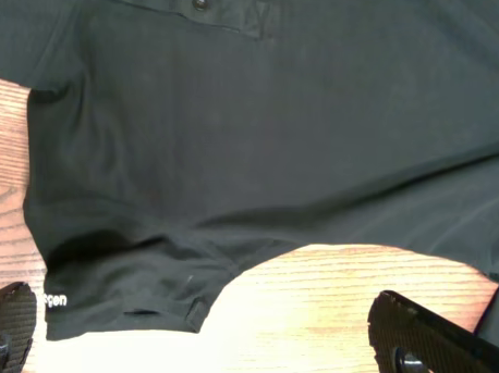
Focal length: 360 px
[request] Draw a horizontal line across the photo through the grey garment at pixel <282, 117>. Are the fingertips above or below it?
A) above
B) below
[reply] B
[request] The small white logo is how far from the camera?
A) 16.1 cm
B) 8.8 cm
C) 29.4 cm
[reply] C
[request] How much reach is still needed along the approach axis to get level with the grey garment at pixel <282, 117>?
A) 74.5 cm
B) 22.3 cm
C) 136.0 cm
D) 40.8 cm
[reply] B
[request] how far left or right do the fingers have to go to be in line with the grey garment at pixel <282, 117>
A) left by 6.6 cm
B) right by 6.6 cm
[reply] B
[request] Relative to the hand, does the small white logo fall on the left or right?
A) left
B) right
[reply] A
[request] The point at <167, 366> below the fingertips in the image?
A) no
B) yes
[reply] B
